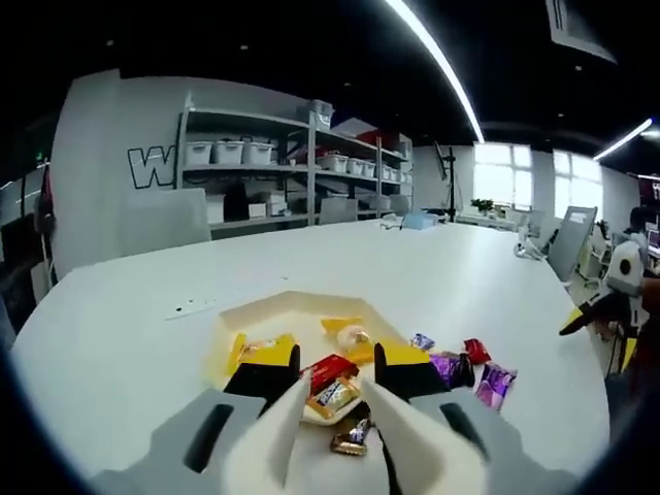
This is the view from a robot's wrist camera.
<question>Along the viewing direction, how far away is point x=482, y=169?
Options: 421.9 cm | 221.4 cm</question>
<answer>421.9 cm</answer>
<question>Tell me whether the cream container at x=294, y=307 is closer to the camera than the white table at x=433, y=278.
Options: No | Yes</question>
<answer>Yes</answer>
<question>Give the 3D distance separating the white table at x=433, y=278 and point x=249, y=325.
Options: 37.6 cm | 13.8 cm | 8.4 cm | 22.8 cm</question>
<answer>37.6 cm</answer>
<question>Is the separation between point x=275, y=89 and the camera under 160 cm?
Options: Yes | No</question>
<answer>No</answer>
